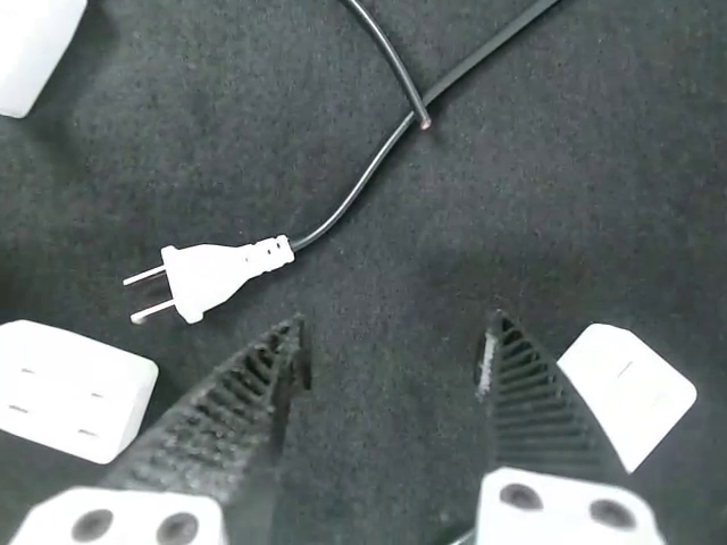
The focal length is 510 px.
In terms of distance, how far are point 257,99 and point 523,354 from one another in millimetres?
114

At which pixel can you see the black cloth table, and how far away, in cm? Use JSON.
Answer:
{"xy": [545, 204], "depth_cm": 15.9}

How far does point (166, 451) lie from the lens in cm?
8.6

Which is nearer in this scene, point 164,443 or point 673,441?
point 164,443

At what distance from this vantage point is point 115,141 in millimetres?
172

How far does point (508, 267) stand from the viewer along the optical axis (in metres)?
0.159

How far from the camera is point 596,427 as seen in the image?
0.305ft

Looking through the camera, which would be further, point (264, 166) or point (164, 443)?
point (264, 166)

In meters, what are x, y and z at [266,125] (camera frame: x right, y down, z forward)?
(-0.029, -0.045, 0.167)

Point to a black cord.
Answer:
[365,177]

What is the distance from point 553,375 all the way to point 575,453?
2.1cm

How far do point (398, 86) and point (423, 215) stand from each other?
4.1 centimetres

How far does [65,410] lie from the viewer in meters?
0.154

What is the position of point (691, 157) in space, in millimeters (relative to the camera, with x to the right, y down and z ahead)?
(100, -32, 155)

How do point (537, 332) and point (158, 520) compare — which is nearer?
point (158, 520)

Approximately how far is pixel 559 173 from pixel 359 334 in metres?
0.079

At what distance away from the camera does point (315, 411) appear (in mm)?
165

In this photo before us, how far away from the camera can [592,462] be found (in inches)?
3.40

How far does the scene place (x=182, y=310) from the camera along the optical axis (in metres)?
0.159
